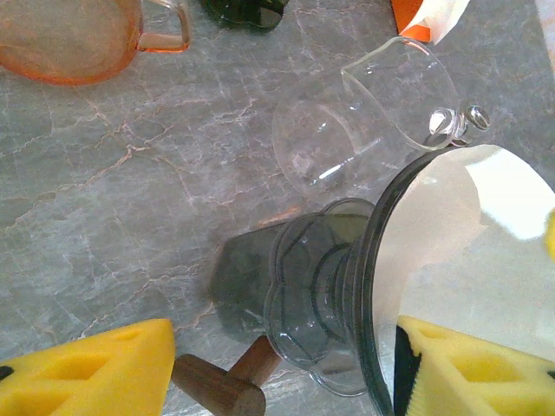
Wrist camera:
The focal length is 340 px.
Measured from the camera, the dripper seen at x=303, y=303 is 16.2 centimeters away.
Of pixel x=366, y=124 and pixel x=88, y=64, the more distant from the viewpoint is pixel x=366, y=124.
Of the two, pixel x=284, y=74 and pixel x=70, y=22, the one nearest the camera is pixel x=70, y=22.
The z-distance from the camera to pixel x=317, y=21 is 33.5 centimeters.
Looking through the camera, pixel x=68, y=181 is about 21.2 centimeters away.
The distance between the lens and pixel x=399, y=368 is 8.1 centimeters.
Taking depth into account, pixel x=284, y=74 and the dripper seen at x=303, y=303 are 21.8 centimeters apart.
The distance separating pixel x=366, y=124 and pixel x=399, y=368 is roughly 29.4 centimeters.
